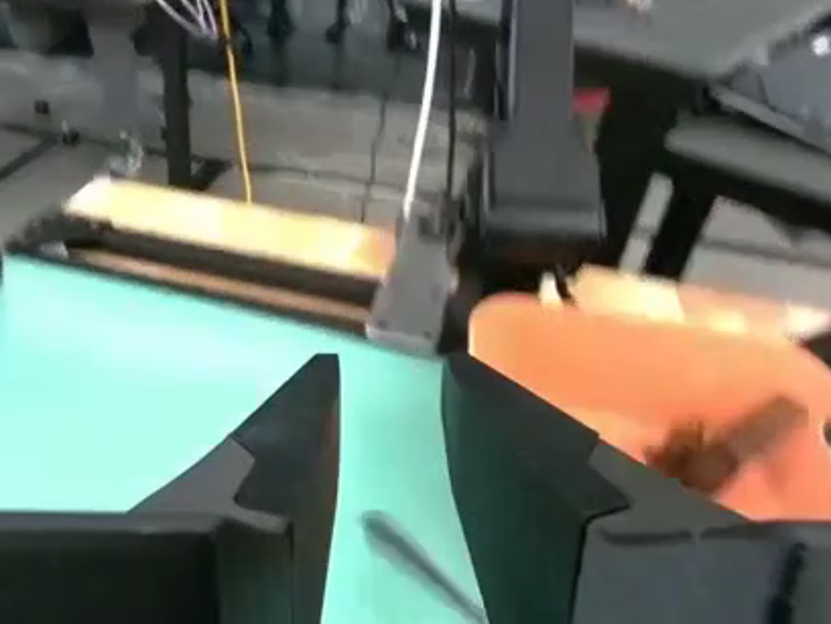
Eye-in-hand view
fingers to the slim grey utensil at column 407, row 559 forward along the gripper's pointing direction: 17 cm
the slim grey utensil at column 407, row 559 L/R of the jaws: Right
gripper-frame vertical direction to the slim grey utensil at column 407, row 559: Down
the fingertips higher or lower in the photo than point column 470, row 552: Higher
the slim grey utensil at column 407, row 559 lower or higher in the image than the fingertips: Lower
